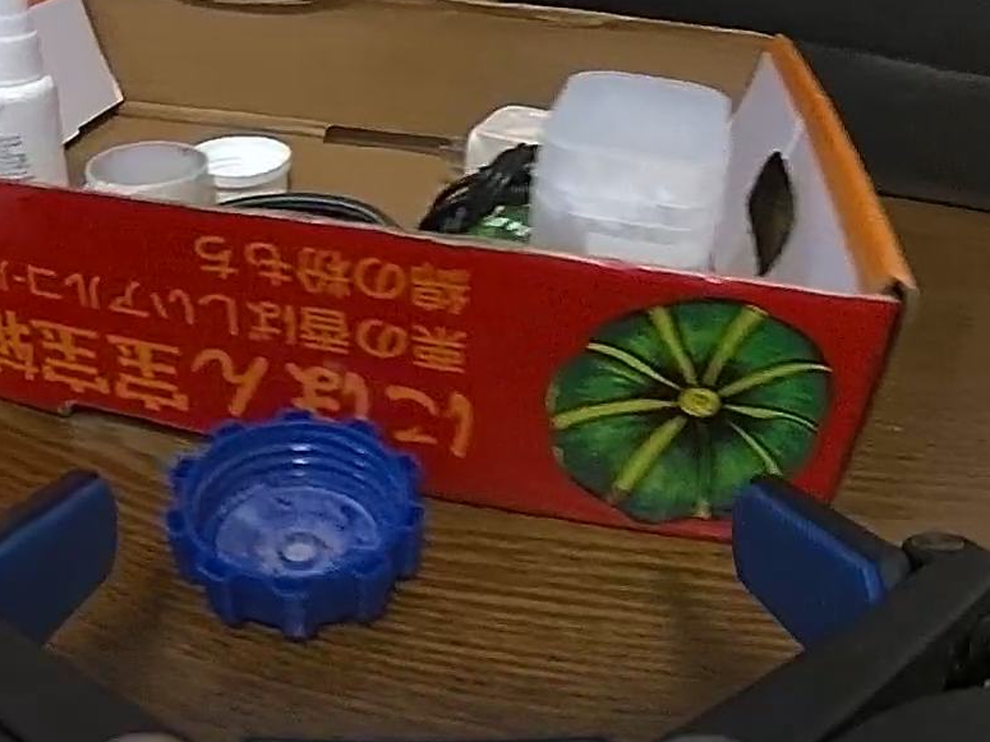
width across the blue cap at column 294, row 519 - 2.1 in
